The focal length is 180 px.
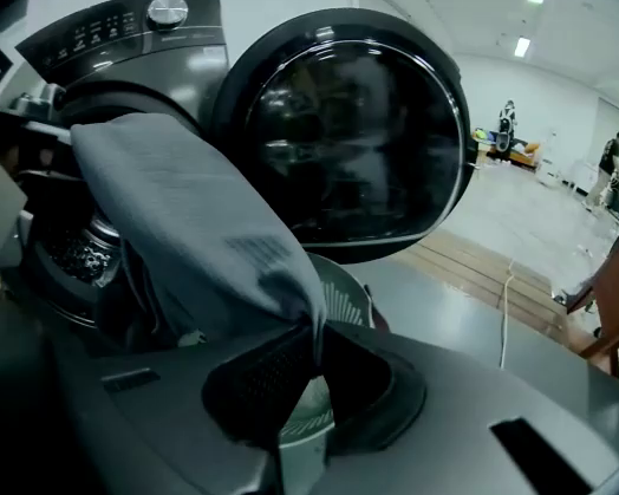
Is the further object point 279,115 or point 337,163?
point 337,163

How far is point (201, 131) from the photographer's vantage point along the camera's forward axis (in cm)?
25.6

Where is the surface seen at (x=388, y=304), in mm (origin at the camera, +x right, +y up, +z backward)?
(257, -190, -546)

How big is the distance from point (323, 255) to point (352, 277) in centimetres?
8.4

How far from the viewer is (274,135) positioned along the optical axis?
21.6 centimetres

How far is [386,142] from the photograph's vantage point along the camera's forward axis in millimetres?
219

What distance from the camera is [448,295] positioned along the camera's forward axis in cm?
52.1

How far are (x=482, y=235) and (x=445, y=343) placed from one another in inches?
46.62

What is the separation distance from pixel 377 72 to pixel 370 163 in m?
0.128

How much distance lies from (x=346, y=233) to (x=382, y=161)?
0.132 meters

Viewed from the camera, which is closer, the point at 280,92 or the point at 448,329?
the point at 280,92

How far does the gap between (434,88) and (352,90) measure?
11.7cm

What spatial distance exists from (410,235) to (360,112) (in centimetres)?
21.5

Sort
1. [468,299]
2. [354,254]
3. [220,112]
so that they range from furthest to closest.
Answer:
[468,299]
[354,254]
[220,112]

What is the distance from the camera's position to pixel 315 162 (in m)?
0.244

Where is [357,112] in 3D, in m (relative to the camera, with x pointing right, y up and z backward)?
(0.062, 0.179, -0.195)

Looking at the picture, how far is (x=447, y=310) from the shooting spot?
0.481 metres

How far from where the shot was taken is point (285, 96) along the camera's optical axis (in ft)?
0.598

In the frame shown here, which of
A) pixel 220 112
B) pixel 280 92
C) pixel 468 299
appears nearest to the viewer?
pixel 280 92

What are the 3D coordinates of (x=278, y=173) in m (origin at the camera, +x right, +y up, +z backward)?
(-0.047, 0.110, -0.250)

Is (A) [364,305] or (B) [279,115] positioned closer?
(B) [279,115]

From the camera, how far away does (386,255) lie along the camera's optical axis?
40.2 centimetres

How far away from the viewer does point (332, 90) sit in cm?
17.7
